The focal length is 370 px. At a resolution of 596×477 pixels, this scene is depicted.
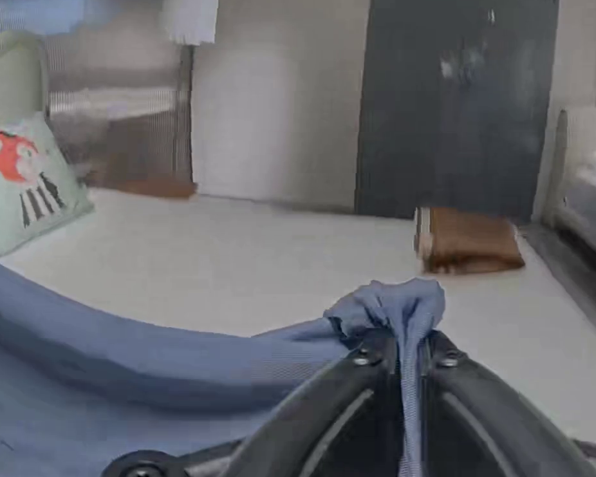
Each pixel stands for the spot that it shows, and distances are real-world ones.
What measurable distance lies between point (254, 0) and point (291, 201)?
159.7 centimetres

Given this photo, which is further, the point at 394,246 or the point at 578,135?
the point at 578,135

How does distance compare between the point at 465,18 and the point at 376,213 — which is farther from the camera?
the point at 376,213

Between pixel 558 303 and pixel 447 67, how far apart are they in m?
2.20

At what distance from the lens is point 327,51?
8.007 ft

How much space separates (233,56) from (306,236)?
2088 mm

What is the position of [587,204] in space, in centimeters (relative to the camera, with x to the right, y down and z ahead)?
(179.7, -15.8, 178.6)

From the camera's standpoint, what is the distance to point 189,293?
2.659ft

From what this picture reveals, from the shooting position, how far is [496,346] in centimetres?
60.1

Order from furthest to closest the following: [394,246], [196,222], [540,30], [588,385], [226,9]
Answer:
[226,9]
[540,30]
[196,222]
[394,246]
[588,385]

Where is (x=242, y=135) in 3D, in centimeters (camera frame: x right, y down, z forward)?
(-45.8, -77.6, 280.5)

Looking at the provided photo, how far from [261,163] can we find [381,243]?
1.97 m

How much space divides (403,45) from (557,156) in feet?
4.80

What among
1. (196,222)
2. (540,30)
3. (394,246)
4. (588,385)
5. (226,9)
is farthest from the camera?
(226,9)

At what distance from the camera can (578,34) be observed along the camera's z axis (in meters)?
1.90

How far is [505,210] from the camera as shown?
8.600 feet

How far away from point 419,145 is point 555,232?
1.29 meters

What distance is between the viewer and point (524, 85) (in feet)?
7.20

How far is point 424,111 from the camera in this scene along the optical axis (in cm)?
246.4

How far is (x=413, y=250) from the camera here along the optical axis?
99.9cm

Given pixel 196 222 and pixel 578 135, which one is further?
pixel 578 135

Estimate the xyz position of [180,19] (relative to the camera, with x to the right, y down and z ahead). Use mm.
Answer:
(-767, -1192, 1846)

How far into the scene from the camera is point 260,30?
248.4 cm
